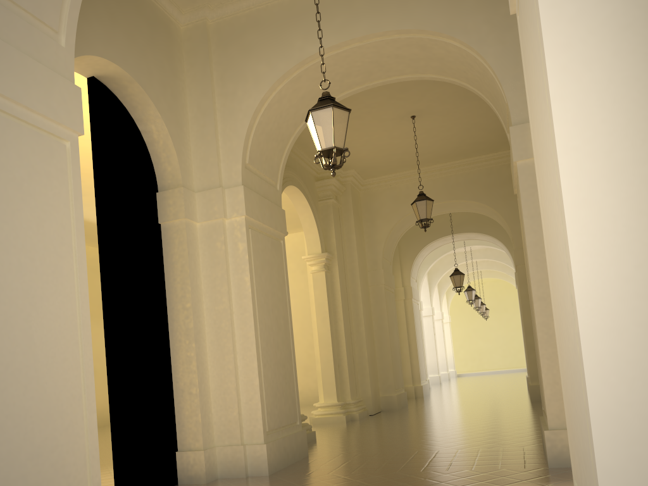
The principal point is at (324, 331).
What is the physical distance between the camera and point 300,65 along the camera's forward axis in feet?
24.9

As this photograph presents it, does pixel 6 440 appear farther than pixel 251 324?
No

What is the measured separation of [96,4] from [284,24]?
247 cm

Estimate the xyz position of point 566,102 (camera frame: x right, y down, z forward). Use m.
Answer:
(0.96, -0.91, 2.20)

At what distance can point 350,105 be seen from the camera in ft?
36.8

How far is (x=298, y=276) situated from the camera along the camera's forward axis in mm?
21467

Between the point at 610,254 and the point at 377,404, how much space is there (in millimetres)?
13346

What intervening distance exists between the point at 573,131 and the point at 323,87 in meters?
6.79

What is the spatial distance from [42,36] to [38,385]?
9.31 ft

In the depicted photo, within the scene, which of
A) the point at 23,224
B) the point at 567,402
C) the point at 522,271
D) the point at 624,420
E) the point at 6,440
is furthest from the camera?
the point at 522,271

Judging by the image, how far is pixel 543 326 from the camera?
6.39 metres

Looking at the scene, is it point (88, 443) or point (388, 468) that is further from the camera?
point (388, 468)

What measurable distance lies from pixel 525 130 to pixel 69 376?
5566 mm

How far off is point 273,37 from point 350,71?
1189 mm

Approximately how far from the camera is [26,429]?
397cm

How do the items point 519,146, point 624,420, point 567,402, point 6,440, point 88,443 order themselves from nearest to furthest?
point 624,420 → point 567,402 → point 6,440 → point 88,443 → point 519,146

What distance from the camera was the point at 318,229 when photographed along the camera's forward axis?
46.0ft

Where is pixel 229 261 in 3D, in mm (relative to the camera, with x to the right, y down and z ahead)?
(-1327, -987, 7775)

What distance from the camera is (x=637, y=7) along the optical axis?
2.13 metres

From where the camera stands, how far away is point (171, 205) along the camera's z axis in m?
7.59

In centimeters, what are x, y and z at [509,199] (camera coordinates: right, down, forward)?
(492, -349, 1468)

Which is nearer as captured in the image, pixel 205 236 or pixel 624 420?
pixel 624 420

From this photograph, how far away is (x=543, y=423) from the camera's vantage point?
22.7 feet
